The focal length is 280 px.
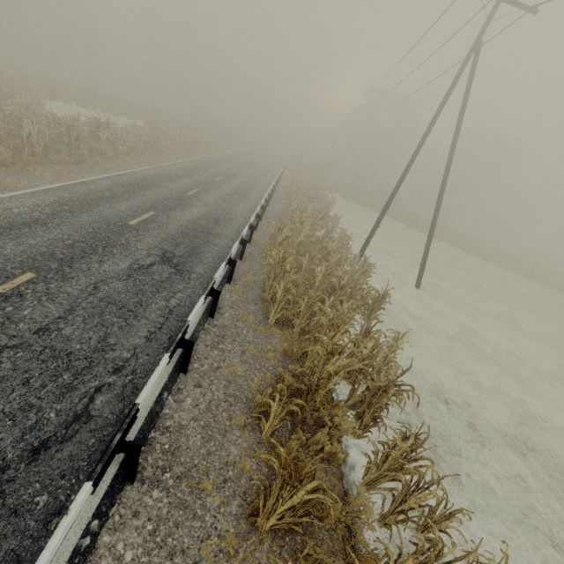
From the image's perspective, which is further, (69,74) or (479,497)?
(69,74)

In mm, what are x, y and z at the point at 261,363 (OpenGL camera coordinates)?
(-493, -1941, -6715)

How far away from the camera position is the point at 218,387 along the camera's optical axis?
5742 mm

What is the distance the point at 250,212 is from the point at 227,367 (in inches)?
472

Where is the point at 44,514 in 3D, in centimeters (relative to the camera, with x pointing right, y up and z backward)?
(-274, -268, -325)

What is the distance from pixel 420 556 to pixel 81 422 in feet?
15.9

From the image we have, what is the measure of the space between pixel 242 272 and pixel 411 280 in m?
13.3

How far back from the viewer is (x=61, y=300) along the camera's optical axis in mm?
5934

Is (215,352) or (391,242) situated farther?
(391,242)

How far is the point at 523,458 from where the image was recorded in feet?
25.9

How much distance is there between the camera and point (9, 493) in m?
3.27

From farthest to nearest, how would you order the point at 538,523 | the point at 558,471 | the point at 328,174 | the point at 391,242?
the point at 328,174 → the point at 391,242 → the point at 558,471 → the point at 538,523

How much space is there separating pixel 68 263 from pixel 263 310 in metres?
5.17

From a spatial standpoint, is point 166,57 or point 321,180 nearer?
point 321,180

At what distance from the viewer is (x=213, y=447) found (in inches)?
185

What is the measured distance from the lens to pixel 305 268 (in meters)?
10.6

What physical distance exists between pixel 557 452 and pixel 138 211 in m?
16.4

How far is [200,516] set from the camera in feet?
12.7

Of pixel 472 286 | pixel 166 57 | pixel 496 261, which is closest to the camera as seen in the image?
pixel 472 286
